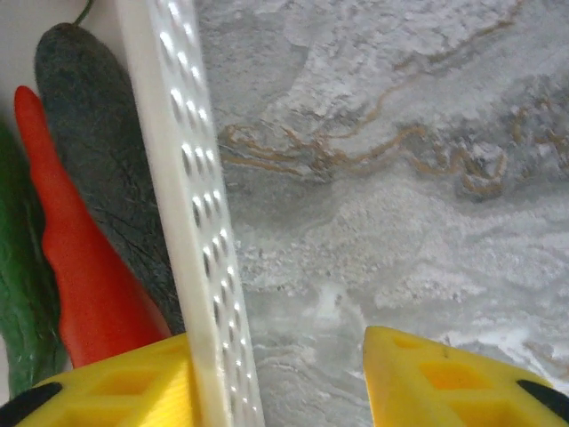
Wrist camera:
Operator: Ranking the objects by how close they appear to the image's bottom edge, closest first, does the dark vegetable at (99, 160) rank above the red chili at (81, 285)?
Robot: No.
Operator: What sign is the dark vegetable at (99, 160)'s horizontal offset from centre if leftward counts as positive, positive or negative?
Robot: Positive.
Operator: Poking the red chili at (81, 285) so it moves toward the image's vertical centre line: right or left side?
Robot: Left.
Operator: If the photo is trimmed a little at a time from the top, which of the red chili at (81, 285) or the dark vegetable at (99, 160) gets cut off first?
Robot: The dark vegetable.
